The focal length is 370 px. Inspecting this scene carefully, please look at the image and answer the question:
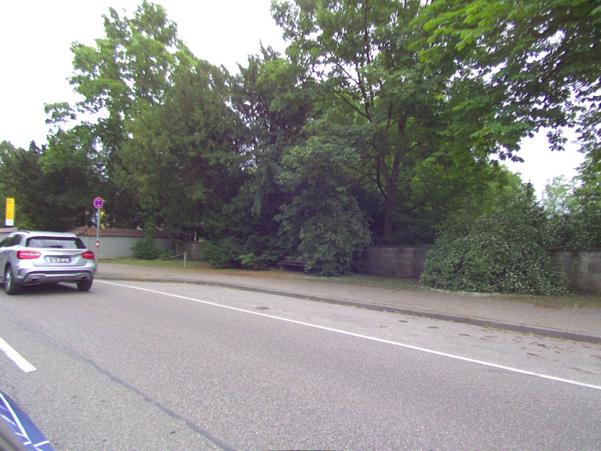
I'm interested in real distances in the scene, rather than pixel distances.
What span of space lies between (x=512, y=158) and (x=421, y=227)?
17.7ft

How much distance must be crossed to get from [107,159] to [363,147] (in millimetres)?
22990

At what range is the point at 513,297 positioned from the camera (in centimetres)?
974

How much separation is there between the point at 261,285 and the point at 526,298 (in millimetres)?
7581

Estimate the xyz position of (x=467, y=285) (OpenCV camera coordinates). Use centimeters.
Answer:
(490, 172, 1093)

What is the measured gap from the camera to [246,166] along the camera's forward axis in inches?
711

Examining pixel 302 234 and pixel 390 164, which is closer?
pixel 302 234

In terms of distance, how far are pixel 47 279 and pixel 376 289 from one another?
27.7 ft

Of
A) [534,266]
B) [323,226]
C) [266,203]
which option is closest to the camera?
[534,266]

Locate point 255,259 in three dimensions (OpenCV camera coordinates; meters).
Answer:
(-2.03, 1.49, 17.17)

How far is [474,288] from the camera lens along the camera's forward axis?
10.8 metres

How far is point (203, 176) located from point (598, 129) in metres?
16.6

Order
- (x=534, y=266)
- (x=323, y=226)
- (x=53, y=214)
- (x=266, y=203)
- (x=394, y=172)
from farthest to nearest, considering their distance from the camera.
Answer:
(x=53, y=214)
(x=266, y=203)
(x=394, y=172)
(x=323, y=226)
(x=534, y=266)

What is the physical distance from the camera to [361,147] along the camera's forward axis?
11.5m

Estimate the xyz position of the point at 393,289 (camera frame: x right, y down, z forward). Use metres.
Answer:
(2.85, 1.92, 11.48)

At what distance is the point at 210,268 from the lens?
1890cm

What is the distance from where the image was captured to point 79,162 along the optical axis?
74.0 feet

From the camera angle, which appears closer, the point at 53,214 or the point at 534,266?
the point at 534,266

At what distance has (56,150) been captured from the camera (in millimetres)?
22653

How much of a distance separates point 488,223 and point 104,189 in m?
25.6

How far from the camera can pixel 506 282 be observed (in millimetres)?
10616

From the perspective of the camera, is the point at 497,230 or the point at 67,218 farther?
the point at 67,218

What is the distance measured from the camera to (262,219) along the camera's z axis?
701 inches
